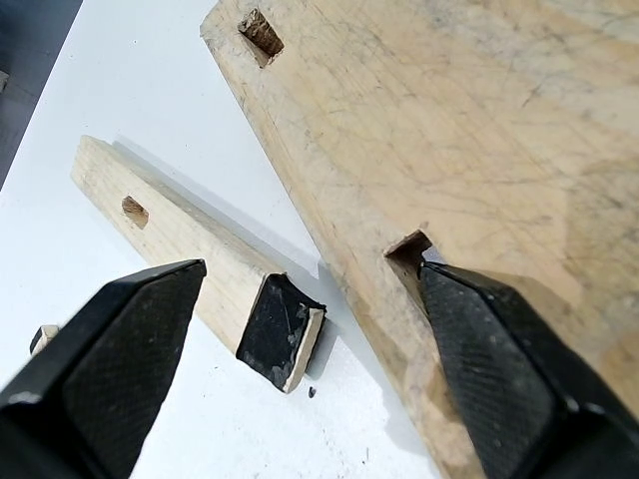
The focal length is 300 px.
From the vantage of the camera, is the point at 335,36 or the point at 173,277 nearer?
the point at 173,277

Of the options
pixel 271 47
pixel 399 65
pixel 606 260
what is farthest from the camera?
pixel 271 47

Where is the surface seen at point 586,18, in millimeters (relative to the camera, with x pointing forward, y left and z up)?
(87, -79, 70)

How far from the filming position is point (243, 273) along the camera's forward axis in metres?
0.13

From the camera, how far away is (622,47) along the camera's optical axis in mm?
82

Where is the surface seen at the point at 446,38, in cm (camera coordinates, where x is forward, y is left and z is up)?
(10.4, -4.3, 7.4)

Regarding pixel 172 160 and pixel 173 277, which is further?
pixel 172 160

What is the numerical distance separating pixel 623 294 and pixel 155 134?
237 millimetres

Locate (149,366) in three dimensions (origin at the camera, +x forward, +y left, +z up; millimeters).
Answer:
(71, 40, -26)

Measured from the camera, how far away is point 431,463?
0.10 metres

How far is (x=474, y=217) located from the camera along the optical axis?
8.7 centimetres

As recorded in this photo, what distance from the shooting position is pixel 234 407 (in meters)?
0.14

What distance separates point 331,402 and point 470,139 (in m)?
0.11

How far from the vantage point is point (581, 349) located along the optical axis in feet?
0.24

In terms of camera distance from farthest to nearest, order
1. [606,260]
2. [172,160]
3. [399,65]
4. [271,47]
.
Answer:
[172,160] → [271,47] → [399,65] → [606,260]

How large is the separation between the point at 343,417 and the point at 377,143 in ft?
0.34

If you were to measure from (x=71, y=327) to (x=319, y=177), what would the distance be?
0.08 meters

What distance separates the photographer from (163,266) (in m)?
0.09

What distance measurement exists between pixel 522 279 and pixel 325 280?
0.07m

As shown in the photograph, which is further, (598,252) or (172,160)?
(172,160)

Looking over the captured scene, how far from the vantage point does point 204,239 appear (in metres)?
0.15

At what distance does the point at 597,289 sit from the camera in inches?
2.90
